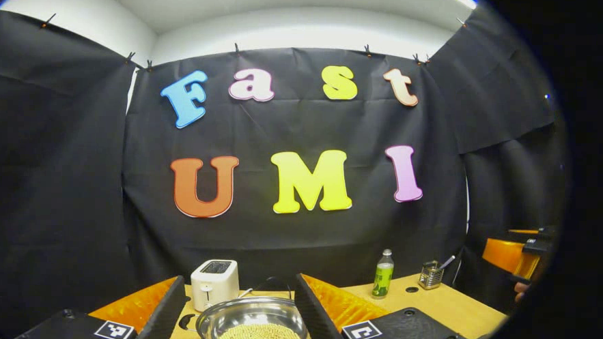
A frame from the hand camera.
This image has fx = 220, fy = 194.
Behind the steel pot at (252,325), at a greater camera distance, sits the surface at (241,21), by 107 centimeters.
The estimated distance from the steel pot at (252,325) to the white toaster at (214,282) is 17 centimeters.
Along the camera's viewing axis, the white toaster at (214,282) is 48 centimeters out.
Of the two, the surface at (382,214) and the surface at (233,286), the one nearest the camera is the surface at (233,286).
The surface at (248,124) is farther from the camera than the surface at (181,260) by 20 centimeters.
The real-world distance between the surface at (336,78) and the surface at (181,260) is approximately 125 centimeters.
